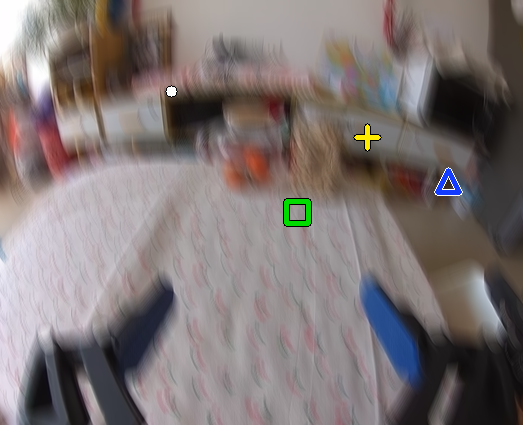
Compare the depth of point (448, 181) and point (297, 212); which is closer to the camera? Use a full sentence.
For point (448, 181) versus point (297, 212), closer to the camera is point (297, 212).
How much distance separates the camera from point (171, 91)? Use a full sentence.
The range from the camera to point (171, 91) is 0.831 m.
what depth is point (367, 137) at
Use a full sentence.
In this image, the depth of point (367, 137) is roughly 0.869 m.
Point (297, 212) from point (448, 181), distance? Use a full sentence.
The direct distance between point (297, 212) and point (448, 181) works out to 1.301 m.
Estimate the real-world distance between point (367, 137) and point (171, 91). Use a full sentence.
The 3D distance between point (367, 137) and point (171, 91) comes to 0.846 m.
